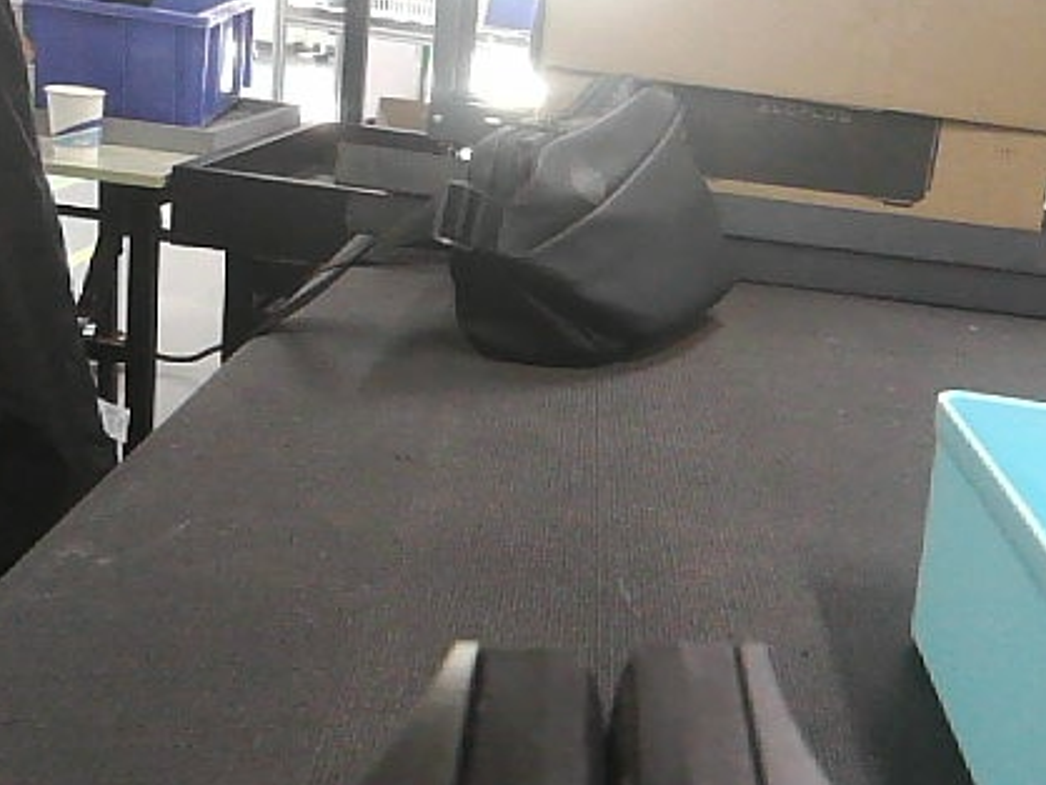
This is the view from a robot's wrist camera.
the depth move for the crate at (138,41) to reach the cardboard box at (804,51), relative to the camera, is closer
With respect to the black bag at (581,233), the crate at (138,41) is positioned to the left in the frame.
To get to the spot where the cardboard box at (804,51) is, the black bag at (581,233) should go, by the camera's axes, 9 in right, 9 in up and 16 in forward.
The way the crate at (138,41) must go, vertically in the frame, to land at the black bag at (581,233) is down.
